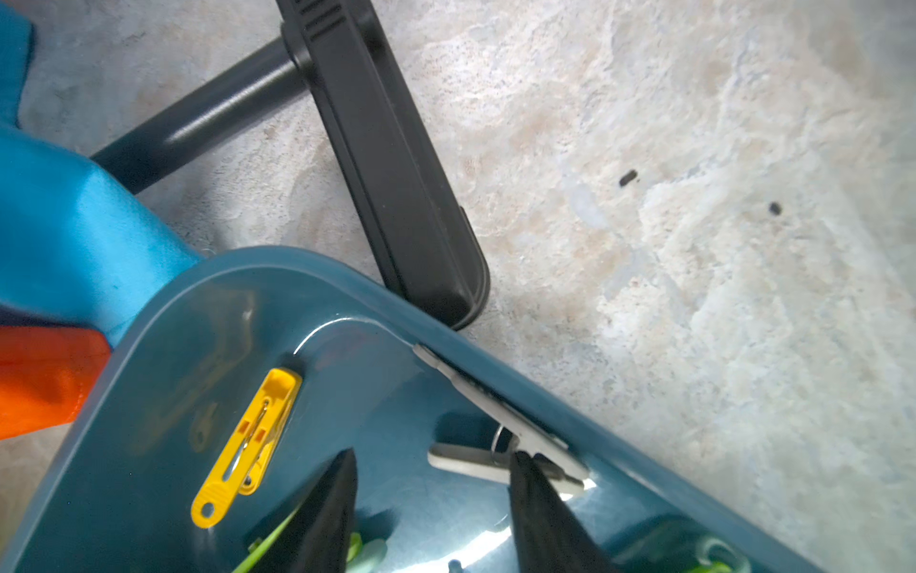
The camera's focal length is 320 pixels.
Which appears later when sweeping across the photo from right to left, the yellow clothespin near [244, 447] or the white clothespin near [471, 463]?
A) the white clothespin B) the yellow clothespin
-> B
If the yellow clothespin near [244, 447] and the white clothespin near [471, 463] traded places, would the yellow clothespin near [244, 447] then be on the left or right of the white clothespin near [471, 463] in the photo?
A) left B) right
-> B
